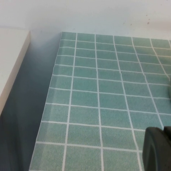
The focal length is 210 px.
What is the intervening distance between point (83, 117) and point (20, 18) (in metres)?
0.35

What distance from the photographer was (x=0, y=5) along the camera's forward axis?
545 mm

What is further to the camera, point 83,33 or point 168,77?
point 83,33

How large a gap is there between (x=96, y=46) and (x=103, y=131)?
10.77 inches

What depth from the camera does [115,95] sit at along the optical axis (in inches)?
15.88

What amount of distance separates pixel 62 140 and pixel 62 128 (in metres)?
0.02

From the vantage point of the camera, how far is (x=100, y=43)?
558mm

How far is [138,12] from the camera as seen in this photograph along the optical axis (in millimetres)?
558

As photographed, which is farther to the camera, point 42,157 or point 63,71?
point 63,71

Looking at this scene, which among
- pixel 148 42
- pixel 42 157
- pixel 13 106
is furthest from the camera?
pixel 13 106

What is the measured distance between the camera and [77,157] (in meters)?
0.29

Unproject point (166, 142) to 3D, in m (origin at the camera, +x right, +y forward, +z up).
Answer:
(0.034, 0.093, -0.024)

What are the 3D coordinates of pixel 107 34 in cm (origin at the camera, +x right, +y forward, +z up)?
(6.1, 59.7, 13.9)

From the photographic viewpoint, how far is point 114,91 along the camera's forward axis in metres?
0.41

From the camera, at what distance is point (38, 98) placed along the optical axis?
2.393 ft

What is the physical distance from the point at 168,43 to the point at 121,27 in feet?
0.43

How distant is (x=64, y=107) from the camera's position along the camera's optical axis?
36.5 cm
